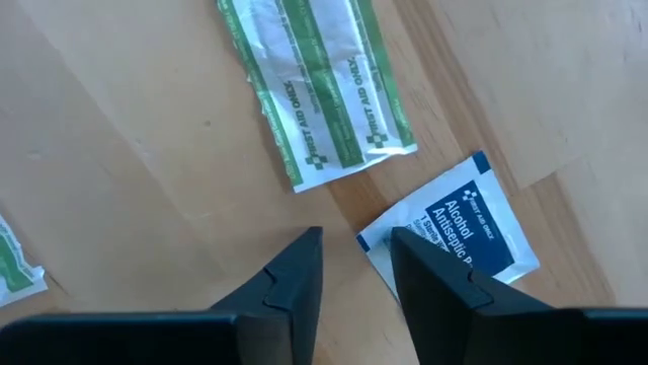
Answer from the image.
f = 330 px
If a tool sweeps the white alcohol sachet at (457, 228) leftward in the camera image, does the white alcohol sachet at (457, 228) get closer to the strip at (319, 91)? Yes.
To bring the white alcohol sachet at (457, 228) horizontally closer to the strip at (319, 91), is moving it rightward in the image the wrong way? Yes.
